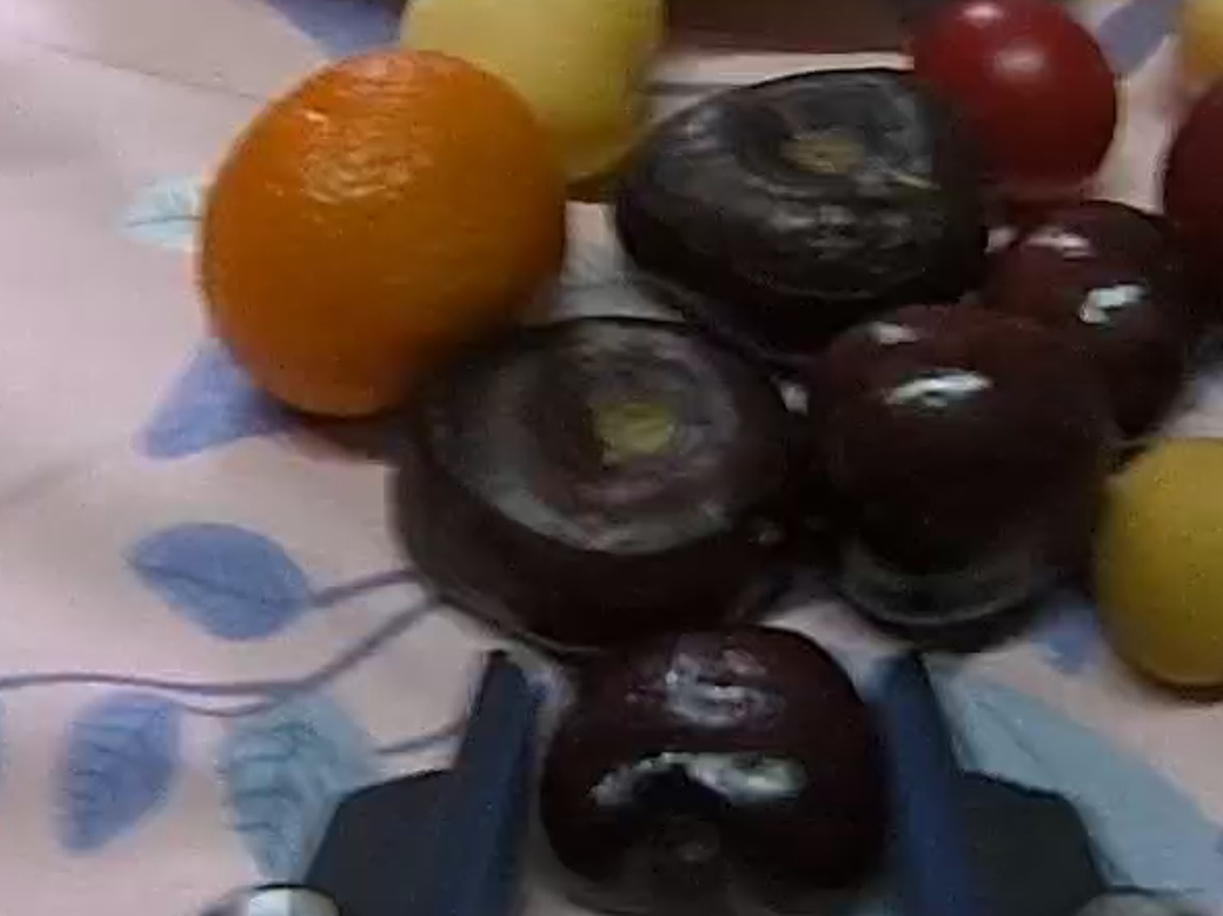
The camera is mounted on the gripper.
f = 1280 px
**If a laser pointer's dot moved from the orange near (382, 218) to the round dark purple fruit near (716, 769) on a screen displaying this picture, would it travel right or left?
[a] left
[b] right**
b

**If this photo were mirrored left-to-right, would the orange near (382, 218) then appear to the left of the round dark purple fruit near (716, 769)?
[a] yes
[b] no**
b

